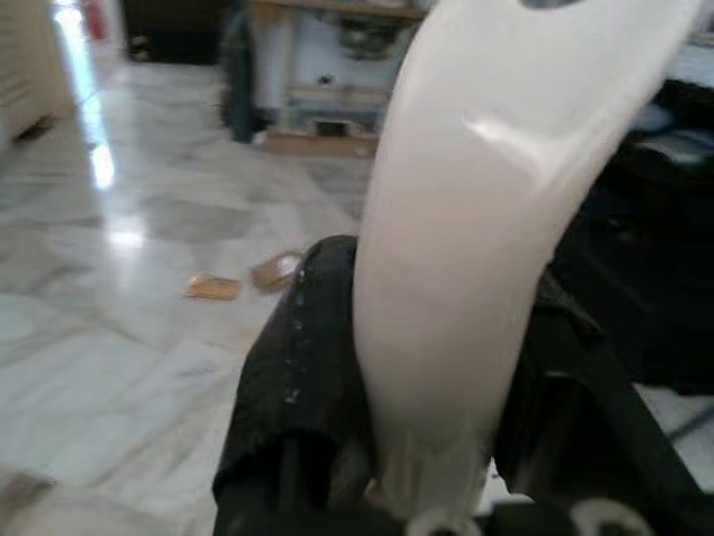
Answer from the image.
point 501,136 / point 620,30 distance (meters): 0.024
point 65,389 depth value (meters): 0.965
point 501,136 observed depth (meters): 0.076
point 620,30 z distance from camera (meters): 0.072
point 22,336 farther than point 111,443 by (meters): 0.202
point 661,499 camera range (meters): 0.073
point 514,55 z-depth (meters): 0.075
